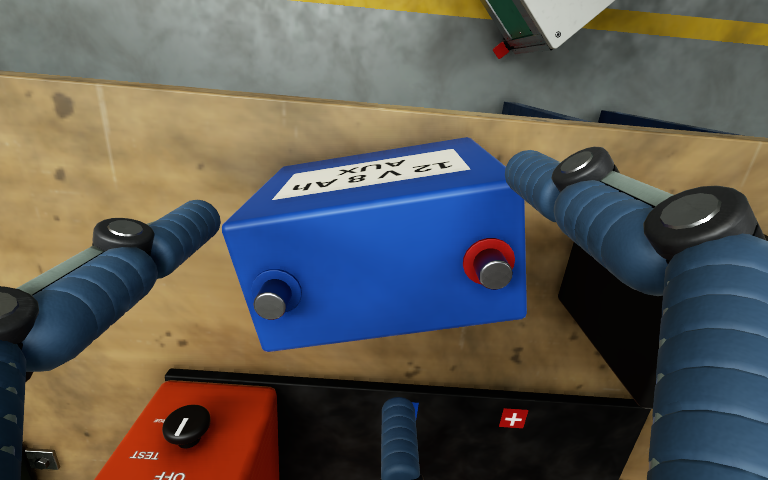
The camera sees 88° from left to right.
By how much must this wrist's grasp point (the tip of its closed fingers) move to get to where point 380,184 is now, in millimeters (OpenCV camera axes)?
(2, -45, 50)

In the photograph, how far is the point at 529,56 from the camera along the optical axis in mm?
1083

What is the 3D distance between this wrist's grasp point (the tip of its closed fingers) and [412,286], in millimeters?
47

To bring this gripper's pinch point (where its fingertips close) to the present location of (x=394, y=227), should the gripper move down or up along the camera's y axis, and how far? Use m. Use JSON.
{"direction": "up", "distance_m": 0.022}

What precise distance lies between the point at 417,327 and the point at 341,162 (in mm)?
135

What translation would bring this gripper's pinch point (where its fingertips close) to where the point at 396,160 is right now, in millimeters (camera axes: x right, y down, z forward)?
(12, -68, 97)

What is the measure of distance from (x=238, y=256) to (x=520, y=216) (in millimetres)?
141

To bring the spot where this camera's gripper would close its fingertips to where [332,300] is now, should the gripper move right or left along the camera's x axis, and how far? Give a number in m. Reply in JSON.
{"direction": "left", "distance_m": 0.023}

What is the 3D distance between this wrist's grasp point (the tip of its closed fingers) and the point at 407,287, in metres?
0.046

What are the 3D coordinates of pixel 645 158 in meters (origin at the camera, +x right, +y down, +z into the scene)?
(0.204, -0.064, 0.312)

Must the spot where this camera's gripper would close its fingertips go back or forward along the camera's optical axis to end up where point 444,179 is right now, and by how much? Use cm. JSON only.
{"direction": "forward", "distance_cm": 3.9}

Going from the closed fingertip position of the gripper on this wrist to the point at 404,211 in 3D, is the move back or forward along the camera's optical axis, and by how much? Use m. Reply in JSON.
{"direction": "forward", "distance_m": 0.026}

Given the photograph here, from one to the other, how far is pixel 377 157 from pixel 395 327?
126 millimetres

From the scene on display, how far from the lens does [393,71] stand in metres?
1.098

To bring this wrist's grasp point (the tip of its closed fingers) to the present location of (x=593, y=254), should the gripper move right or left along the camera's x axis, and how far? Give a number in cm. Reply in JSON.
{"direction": "right", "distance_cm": 5.0}

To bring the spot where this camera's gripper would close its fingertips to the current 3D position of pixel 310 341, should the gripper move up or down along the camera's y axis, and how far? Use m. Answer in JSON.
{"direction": "down", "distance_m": 0.041}

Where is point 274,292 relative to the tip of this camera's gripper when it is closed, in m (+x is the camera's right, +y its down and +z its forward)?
(-0.049, 0.010, 0.027)

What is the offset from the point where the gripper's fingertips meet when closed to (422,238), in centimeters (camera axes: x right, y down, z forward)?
(2.3, -1.6, 3.1)

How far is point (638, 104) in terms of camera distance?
113.0 centimetres

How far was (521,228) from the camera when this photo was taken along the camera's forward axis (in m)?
0.196
